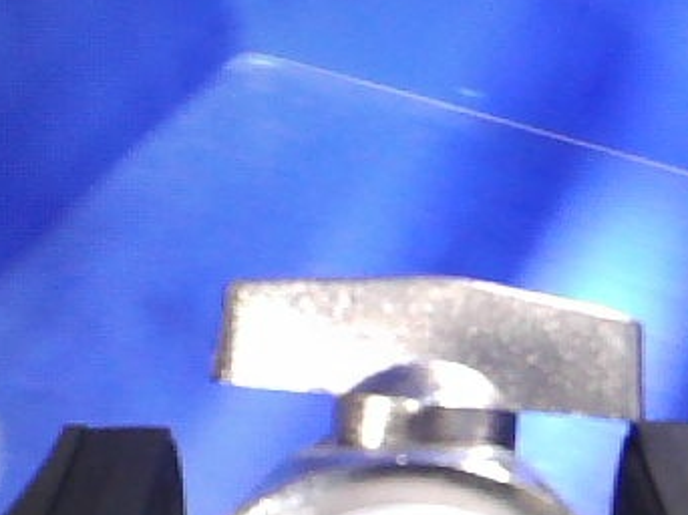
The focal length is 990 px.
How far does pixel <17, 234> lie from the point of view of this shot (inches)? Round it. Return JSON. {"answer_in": 15}
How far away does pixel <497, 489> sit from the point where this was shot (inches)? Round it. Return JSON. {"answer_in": 4}
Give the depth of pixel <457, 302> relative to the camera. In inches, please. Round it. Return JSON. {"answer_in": 4}
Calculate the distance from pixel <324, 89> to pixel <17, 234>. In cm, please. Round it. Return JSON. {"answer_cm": 15}
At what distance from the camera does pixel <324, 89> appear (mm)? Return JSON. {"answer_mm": 459}
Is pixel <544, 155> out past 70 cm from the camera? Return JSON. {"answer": false}
